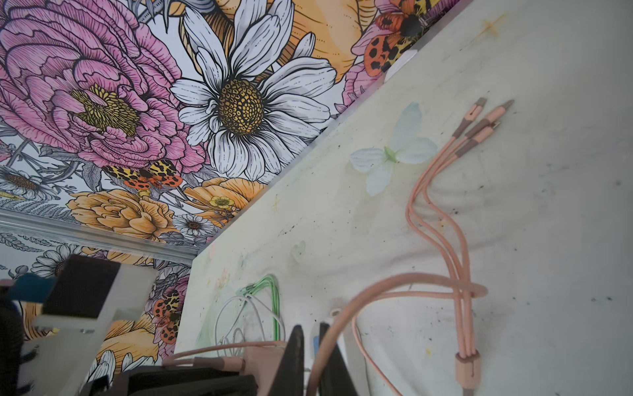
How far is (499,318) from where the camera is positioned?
15.7 centimetres

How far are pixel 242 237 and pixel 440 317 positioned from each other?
44.2cm

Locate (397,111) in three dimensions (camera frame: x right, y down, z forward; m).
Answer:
(0.113, -0.119, 0.286)

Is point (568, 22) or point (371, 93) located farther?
point (371, 93)

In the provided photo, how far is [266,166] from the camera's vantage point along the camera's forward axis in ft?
1.668

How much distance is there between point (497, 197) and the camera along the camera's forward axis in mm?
179

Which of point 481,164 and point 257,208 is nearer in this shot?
point 481,164

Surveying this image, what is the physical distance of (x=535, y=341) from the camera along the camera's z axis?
0.141m

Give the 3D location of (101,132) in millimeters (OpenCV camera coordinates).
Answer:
(-387, -135, 411)

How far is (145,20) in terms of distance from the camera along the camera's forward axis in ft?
0.928

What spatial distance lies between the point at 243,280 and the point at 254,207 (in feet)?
0.525

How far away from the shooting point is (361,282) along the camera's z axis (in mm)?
250

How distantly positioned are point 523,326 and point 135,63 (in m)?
0.511

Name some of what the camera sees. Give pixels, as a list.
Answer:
- pink cable (394,281)

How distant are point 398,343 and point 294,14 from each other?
37.5cm

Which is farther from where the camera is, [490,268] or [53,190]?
[53,190]

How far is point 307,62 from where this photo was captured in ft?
1.099

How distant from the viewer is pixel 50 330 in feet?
0.381
